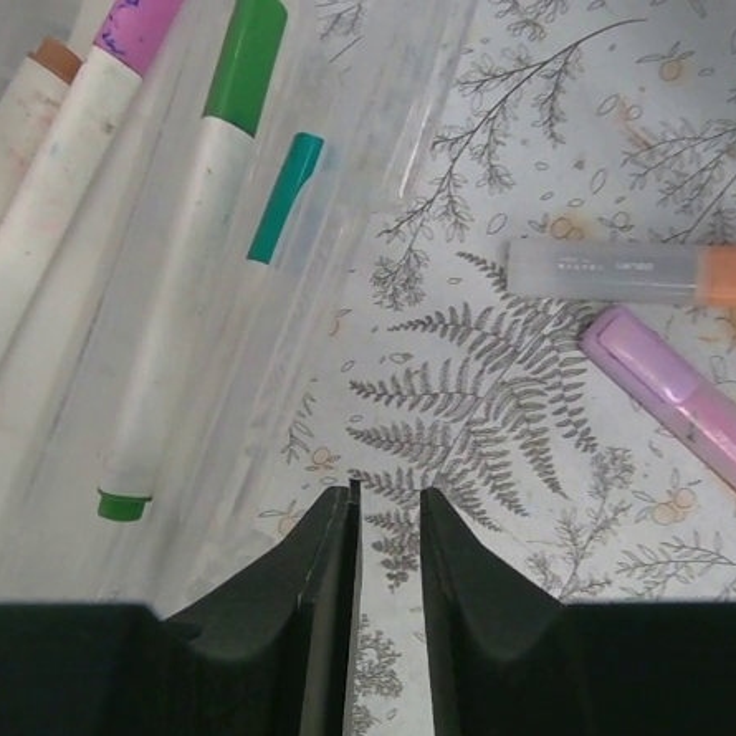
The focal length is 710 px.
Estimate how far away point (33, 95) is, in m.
0.163
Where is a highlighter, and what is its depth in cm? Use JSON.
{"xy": [634, 356], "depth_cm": 27.7}
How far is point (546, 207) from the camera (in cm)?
29.8
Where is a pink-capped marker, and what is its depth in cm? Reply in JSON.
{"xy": [98, 103], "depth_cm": 16.3}
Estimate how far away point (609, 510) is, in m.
0.294
